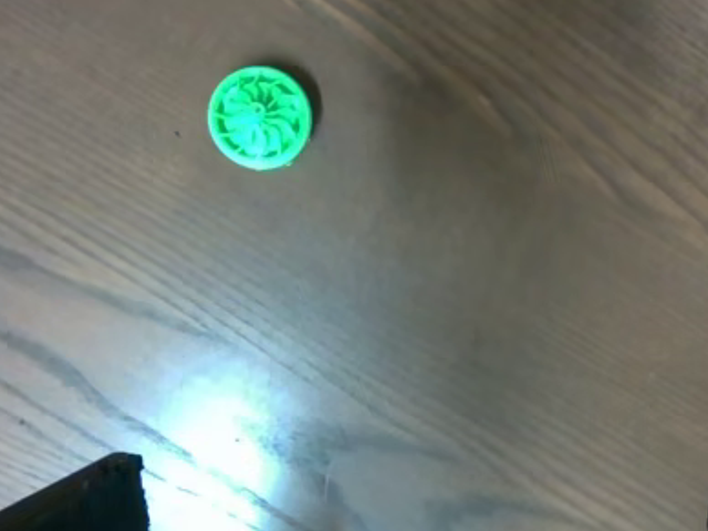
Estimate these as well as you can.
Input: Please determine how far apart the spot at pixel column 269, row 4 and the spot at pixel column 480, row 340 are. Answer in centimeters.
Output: 22.2
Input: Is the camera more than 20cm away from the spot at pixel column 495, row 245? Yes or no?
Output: yes
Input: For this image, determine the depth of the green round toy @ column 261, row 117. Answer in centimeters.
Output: 31.1
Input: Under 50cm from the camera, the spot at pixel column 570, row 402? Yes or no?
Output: yes
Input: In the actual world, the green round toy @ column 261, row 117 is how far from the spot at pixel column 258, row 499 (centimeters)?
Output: 21.3
